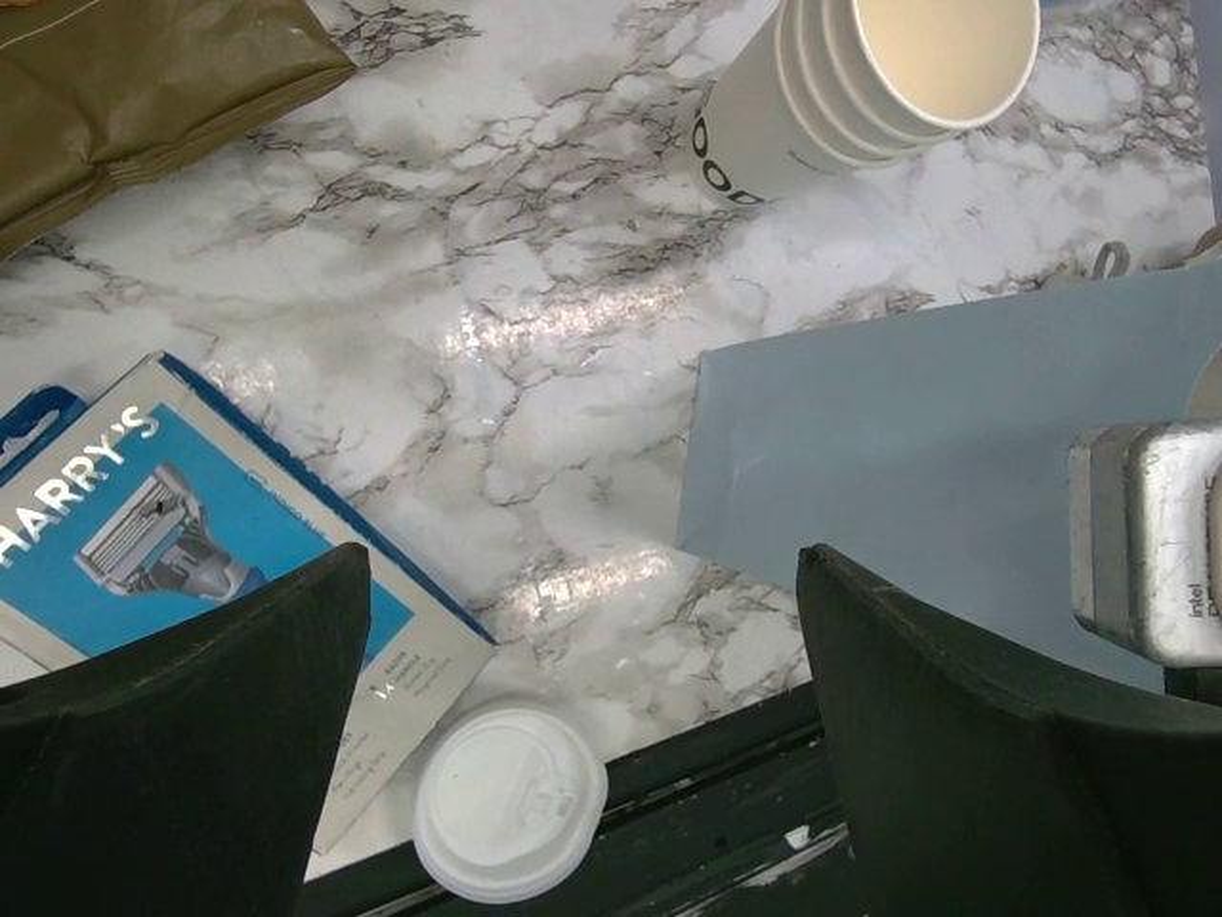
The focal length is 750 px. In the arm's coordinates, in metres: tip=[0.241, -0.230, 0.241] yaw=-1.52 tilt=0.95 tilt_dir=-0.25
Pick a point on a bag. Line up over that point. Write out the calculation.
Bag: pixel (121, 90)
Where the gripper would land: (423, 512)
Offset right in the picture ≈ -0.114 m
Offset up in the picture ≈ 0.153 m
Picture right, in the arm's axes = (cos(yaw), sin(yaw)) = (cos(-1.52), sin(-1.52)) = (0.051, -0.999)
Picture up, in the arm's axes = (-sin(yaw), cos(yaw)) = (0.999, 0.051)
Move = offset right * picture right + offset up * picture up = -0.114 * (0.051, -0.999) + 0.153 * (0.999, 0.051) = (0.147, 0.122) m
Target = tip + move = (0.241, -0.230) + (0.147, 0.122) = (0.388, -0.108) m
Length of the move = sqrt(0.147^2 + 0.122^2) = 0.191 m
Lined up before moving (within 0.02 m)? 0.191 >= 0.02, so no
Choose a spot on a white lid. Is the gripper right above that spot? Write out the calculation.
White lid: pixel (510, 797)
Where the gripper would land: (423, 512)
Offset right in the picture ≈ 0.041 m
Offset up in the picture ≈ -0.139 m
Picture right, in the arm's axes = (cos(yaw), sin(yaw)) = (cos(-1.52), sin(-1.52)) = (0.051, -0.999)
Picture up, in the arm's axes = (-sin(yaw), cos(yaw)) = (0.999, 0.051)
Move = offset right * picture right + offset up * picture up = 0.041 * (0.051, -0.999) + (-0.139) * (0.999, 0.051) = (-0.137, -0.048) m
Target = tip + move = (0.241, -0.230) + (-0.137, -0.048) = (0.104, -0.278) m
Length of the move = sqrt((-0.137)^2 + (-0.048)^2) = 0.145 m
Lined up (within 0.02 m)? 0.145 >= 0.02, so no
